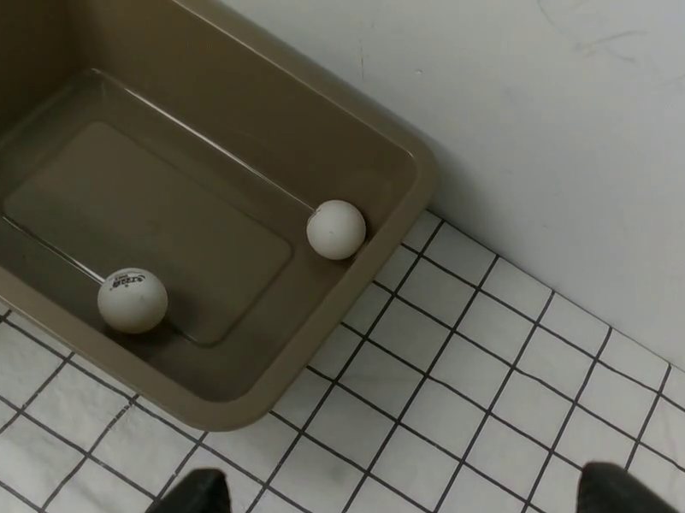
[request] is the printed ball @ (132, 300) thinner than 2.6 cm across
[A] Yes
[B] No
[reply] [B] No
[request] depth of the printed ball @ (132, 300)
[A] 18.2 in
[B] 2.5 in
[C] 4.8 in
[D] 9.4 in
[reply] [A] 18.2 in
